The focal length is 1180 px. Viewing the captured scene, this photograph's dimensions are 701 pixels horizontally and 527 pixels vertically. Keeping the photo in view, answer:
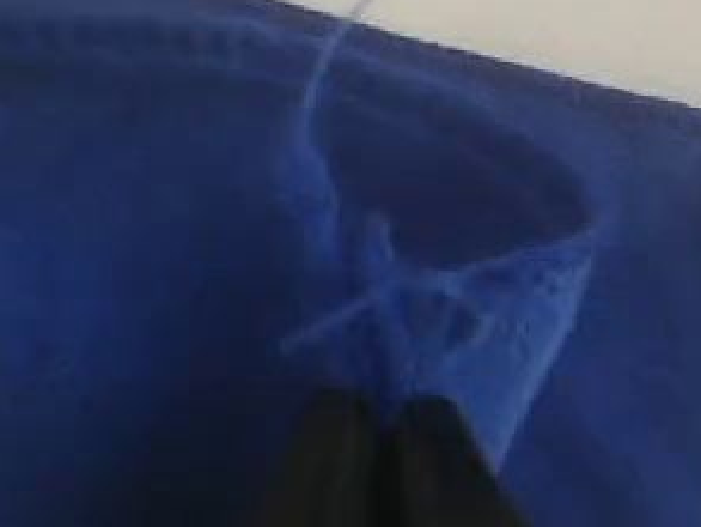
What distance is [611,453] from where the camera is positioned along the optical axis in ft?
0.81

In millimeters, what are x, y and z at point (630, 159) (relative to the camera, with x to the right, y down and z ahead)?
(61, -23, 255)

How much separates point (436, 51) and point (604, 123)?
0.04 metres

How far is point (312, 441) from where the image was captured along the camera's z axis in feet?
0.34

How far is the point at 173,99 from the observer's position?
0.952 ft

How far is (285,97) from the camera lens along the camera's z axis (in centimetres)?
28.3

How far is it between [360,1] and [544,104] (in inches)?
2.08

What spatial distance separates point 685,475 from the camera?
24.1 centimetres

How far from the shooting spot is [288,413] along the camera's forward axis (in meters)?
0.27

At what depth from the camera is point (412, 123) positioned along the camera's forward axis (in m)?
0.27

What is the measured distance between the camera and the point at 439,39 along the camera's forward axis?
27.3cm

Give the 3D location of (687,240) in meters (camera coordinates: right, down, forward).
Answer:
(0.071, -0.005, 0.248)

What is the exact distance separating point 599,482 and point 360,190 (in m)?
0.08

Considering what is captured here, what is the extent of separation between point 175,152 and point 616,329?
0.371 ft

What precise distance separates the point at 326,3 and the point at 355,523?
0.685ft

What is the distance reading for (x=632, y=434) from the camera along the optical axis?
0.25m

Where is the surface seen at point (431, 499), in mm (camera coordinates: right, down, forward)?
(6, 19, 95)
